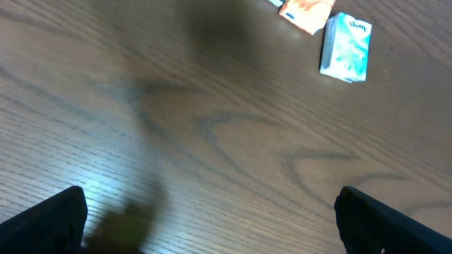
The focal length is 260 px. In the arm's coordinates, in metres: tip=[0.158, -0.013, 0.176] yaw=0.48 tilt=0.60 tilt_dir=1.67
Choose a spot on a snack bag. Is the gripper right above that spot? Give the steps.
Snack bag: at (307, 7)
Going straight down, the gripper lands at: (163, 158)
Gap right in the image ≈ 0.157 m
Gap up in the image ≈ 0.174 m
Image right, in the arm's axes = (cos(yaw), sin(yaw)) = (cos(0.48), sin(0.48)) = (0.887, 0.462)
Image up, in the arm's axes = (-sin(yaw), cos(yaw)) = (-0.462, 0.887)
Move = gap right × image right + gap up × image up = 0.157 × (0.887, 0.462) + 0.174 × (-0.462, 0.887) = (0.059, 0.227) m
Goal = tip + move = (0.158, -0.013) + (0.059, 0.227) = (0.217, 0.214) m
Distance to move = √(0.059² + 0.227²) = 0.235 m
Lined up (within 0.02 m)? 0.235 ≥ 0.02, so no
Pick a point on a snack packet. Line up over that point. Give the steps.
Snack packet: at (344, 61)
Going straight down, the gripper lands at: (163, 158)
Gap right in the image ≈ 0.206 m
Gap up in the image ≈ 0.114 m
Image right, in the arm's axes = (cos(yaw), sin(yaw)) = (cos(0.48), sin(0.48)) = (0.887, 0.462)
Image up, in the arm's axes = (-sin(yaw), cos(yaw)) = (-0.462, 0.887)
Move = gap right × image right + gap up × image up = 0.206 × (0.887, 0.462) + 0.114 × (-0.462, 0.887) = (0.130, 0.196) m
Goal = tip + move = (0.158, -0.013) + (0.130, 0.196) = (0.288, 0.183) m
Distance to move = √(0.130² + 0.196²) = 0.235 m
Already lined up (within 0.02 m)? 0.235 ≥ 0.02, so no
